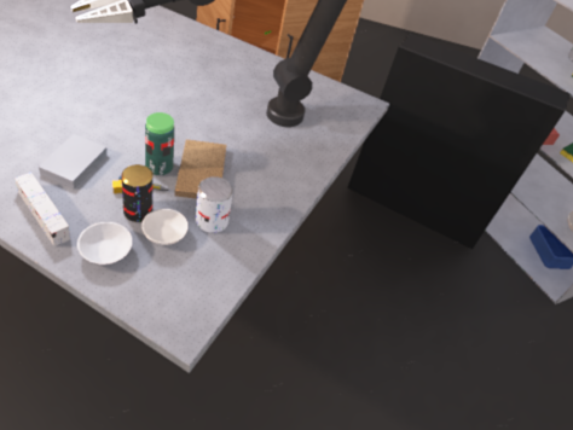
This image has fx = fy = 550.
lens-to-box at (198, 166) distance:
132 cm
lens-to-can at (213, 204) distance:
114 cm
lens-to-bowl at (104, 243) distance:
114 cm
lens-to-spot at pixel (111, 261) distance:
108 cm
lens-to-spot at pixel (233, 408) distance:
176 cm
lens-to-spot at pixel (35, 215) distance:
114 cm
